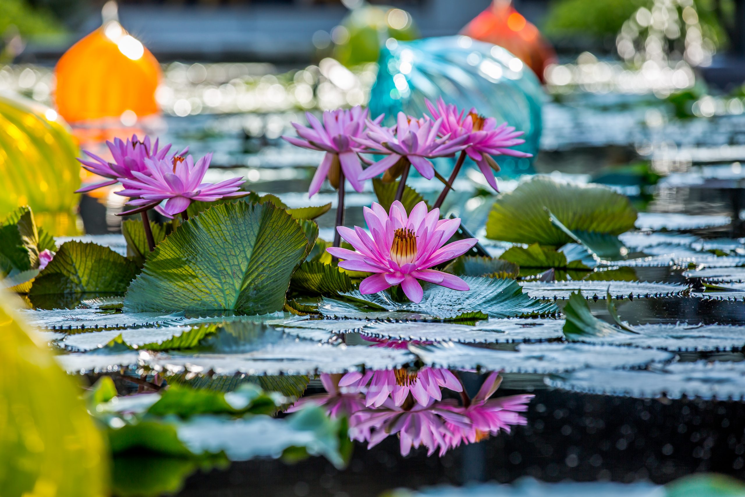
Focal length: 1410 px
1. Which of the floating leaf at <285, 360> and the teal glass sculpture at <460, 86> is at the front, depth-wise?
The floating leaf
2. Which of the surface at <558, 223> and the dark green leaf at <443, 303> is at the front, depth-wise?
The dark green leaf at <443, 303>
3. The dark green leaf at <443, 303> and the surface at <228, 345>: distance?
0.9 ft
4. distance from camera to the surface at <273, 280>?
5.0 ft
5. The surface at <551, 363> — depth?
4.5 ft
